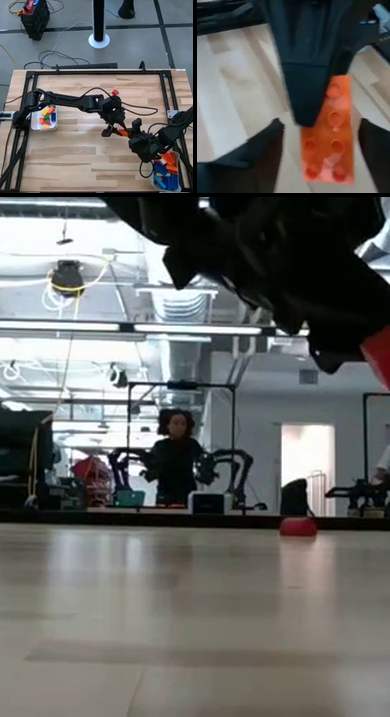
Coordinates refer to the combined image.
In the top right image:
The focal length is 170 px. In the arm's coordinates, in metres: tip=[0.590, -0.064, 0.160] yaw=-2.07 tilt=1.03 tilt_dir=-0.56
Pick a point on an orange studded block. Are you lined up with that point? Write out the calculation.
Orange studded block: at (330, 140)
Where the gripper would land if it went straight down: (320, 128)
Gap right in the image ≈ 0.004 m
Gap up in the image ≈ -0.013 m
Image right, in the arm's axes = (cos(yaw), sin(yaw)) = (cos(-2.07), sin(-2.07)) = (-0.479, -0.878)
Image up, in the arm's axes = (-sin(yaw), cos(yaw)) = (0.878, -0.479)
Move = gap right · image right + gap up · image up = 0.004 · (-0.479, -0.878) + (-0.013) · (0.878, -0.479) = (-0.013, 0.003) m
Goal = tip + move = (0.590, -0.064) + (-0.013, 0.003) = (0.577, -0.061) m
Length of the move = √((-0.013)² + 0.003²) = 0.013 m
Lined up (within 0.02 m)? 0.013 < 0.02, so yes
